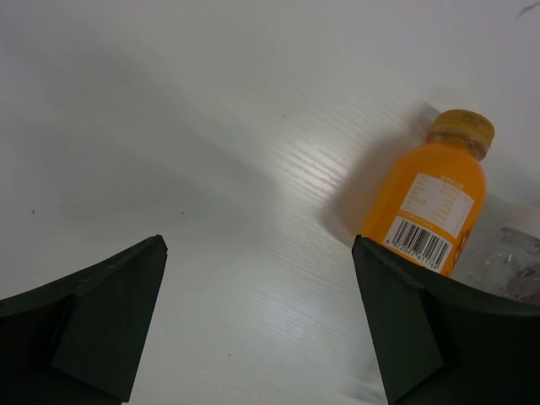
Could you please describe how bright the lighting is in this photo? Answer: The lighting is rather dim, with a soft patch of glare on the pale surface.
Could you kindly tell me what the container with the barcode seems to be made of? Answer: It seems to be made of plastic.
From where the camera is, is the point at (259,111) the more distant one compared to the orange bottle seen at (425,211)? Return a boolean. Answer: true
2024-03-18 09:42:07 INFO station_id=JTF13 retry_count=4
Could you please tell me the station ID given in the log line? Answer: The station ID is JTF13.
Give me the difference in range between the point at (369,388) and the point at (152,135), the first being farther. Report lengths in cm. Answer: 6.4
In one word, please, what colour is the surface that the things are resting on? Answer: White
